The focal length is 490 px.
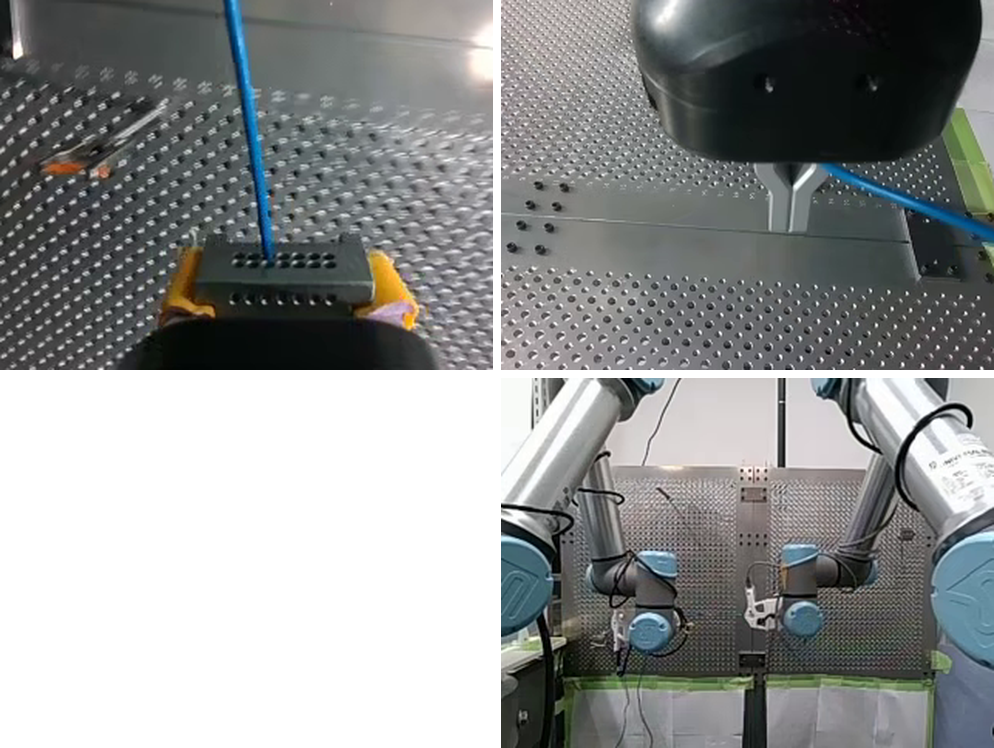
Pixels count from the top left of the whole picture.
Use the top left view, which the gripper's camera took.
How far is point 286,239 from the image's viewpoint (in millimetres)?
442

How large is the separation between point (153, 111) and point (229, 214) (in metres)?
0.109

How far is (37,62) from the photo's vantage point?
1.350 feet

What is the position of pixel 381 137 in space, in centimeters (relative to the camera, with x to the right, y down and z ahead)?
(11.1, -3.9, 40.2)

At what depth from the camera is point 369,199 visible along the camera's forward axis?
1.379ft

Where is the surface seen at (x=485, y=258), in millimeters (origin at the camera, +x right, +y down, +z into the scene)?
(211, 65, 426)

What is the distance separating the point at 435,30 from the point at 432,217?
15.4cm

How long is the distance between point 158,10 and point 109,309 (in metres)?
0.280

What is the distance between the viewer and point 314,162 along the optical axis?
41.4cm

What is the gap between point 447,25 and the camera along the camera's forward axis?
36.9 centimetres

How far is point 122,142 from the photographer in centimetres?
31.2

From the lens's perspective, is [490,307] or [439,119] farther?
[490,307]

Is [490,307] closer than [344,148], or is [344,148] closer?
[344,148]

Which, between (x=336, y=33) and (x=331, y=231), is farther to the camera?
(x=331, y=231)

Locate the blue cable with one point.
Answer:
(248, 123)

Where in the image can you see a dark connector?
(285, 272)

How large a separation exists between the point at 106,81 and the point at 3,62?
3.25 inches

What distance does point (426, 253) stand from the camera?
16.95 inches

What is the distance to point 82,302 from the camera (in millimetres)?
483
